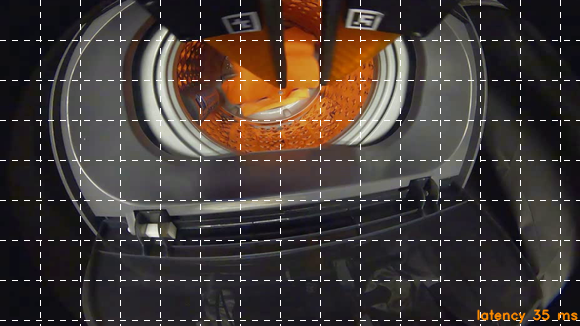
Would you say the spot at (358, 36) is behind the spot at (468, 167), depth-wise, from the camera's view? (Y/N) N
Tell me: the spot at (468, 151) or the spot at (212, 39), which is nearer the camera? the spot at (212, 39)
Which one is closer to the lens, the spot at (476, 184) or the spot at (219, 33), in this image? the spot at (219, 33)
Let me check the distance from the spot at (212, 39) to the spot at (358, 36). 72 mm
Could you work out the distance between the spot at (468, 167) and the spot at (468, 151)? 21 mm
